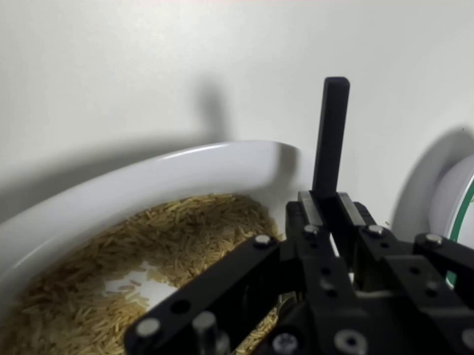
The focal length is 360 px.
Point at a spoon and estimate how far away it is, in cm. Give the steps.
Position in the image: (331, 132)
Edge pixels: (323, 198), (337, 77)
Size in the image = sqrt((337 - 323)^2 + (198 - 77)^2) = 122 px
Real size ≈ 5.3 cm
Depth = focal length * real size / size in the image = 360 * 5.3 / 122 = 15.6 cm
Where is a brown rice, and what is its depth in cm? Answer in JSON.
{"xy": [185, 231], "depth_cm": 18.8}
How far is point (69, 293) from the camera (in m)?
0.164
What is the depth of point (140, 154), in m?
0.174
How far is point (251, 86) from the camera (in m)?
0.199
